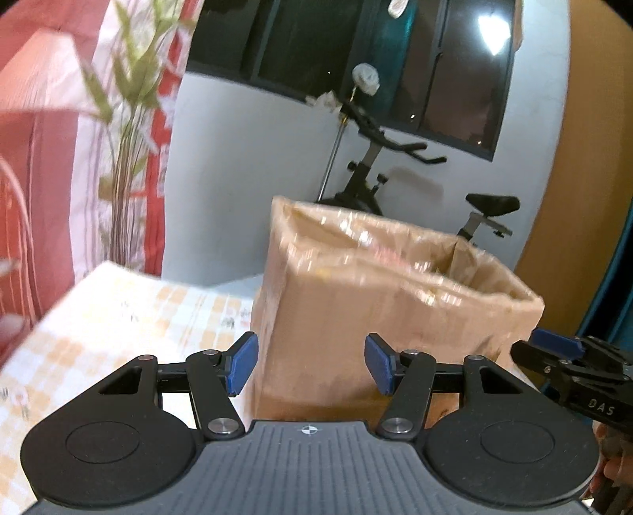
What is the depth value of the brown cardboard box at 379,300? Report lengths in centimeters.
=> 21.1 cm
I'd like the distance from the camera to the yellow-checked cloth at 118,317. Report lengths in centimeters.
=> 39.1 cm
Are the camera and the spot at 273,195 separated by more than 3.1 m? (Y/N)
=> N
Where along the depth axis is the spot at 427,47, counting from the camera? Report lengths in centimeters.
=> 134.5 cm
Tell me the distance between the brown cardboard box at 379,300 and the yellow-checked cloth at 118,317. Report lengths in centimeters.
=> 40.0 cm
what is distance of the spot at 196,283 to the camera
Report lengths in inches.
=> 54.1 in
